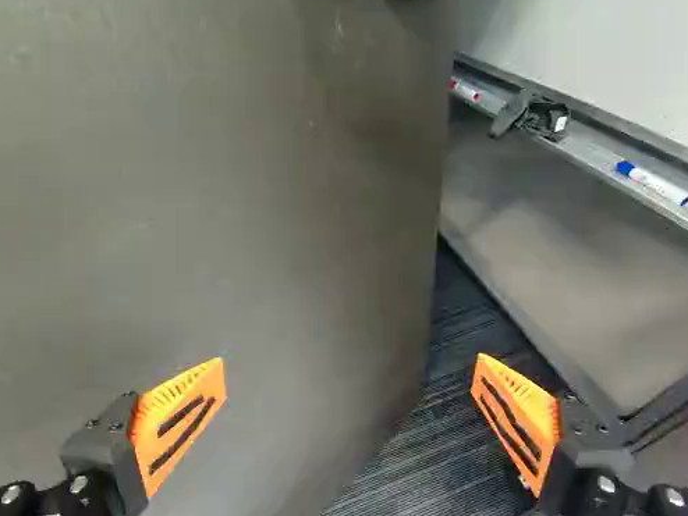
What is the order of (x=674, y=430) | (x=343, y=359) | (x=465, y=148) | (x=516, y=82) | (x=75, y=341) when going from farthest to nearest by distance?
(x=465, y=148)
(x=516, y=82)
(x=343, y=359)
(x=674, y=430)
(x=75, y=341)

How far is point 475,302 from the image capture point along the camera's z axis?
1.226 meters

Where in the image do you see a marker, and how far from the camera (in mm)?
[655, 184], 528 mm

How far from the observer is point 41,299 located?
0.204m

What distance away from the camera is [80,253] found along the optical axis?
0.692 ft

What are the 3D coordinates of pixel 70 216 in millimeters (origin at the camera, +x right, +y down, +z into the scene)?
(-164, -25, 200)

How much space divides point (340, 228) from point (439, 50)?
0.205m

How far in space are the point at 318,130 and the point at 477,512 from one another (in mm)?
963

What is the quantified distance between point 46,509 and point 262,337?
0.272 m

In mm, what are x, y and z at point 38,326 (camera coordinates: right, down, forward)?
(-198, 44, 209)

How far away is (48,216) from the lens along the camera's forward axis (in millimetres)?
192

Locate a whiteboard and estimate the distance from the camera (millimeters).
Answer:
[665, 52], 508 millimeters

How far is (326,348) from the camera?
1.530ft

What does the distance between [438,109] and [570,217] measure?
26.61 inches

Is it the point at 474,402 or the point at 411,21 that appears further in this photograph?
the point at 474,402

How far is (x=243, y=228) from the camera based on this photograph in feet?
0.947

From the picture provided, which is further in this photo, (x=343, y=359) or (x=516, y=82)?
(x=516, y=82)

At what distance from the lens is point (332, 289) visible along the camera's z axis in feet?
1.362

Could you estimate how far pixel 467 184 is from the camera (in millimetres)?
1310
